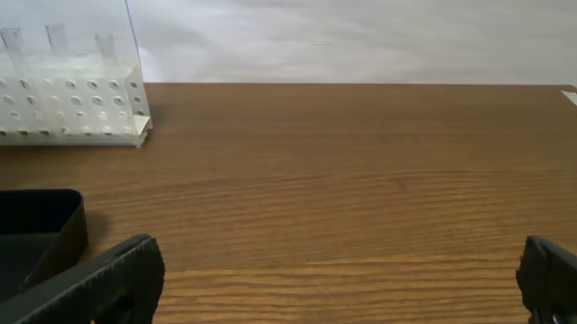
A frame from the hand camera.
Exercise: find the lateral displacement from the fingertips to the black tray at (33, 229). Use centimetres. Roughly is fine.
27 left
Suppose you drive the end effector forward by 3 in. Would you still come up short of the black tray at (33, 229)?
yes
